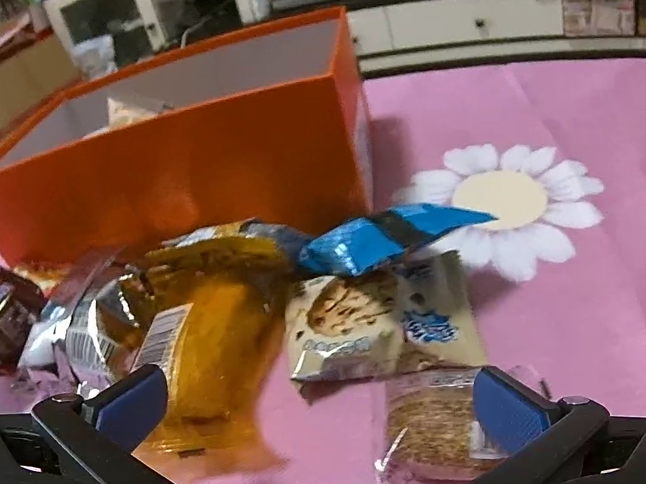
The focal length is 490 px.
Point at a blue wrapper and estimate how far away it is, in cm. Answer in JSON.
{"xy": [380, 240], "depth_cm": 20.6}
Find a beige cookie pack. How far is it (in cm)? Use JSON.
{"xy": [360, 330], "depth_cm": 20.9}
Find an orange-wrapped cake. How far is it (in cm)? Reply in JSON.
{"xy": [211, 363], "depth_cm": 19.7}
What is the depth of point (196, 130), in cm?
24.1
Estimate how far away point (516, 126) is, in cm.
34.8
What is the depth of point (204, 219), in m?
0.280
